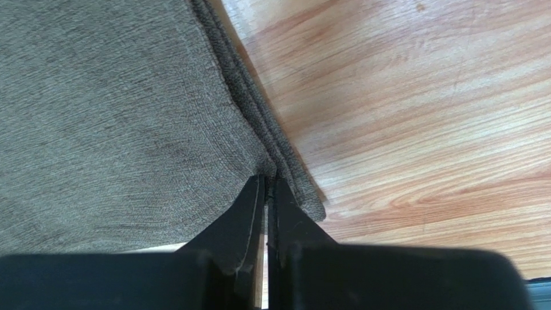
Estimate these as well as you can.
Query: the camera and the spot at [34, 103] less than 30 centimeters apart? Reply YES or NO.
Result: YES
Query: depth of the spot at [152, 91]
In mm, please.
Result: 133 millimeters
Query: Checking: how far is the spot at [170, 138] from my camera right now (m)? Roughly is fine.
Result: 0.14 meters
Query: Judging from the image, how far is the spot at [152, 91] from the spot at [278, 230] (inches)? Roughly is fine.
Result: 3 inches
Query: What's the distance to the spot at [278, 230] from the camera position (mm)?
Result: 92 millimeters
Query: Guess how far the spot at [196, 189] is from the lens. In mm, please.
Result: 161 millimeters
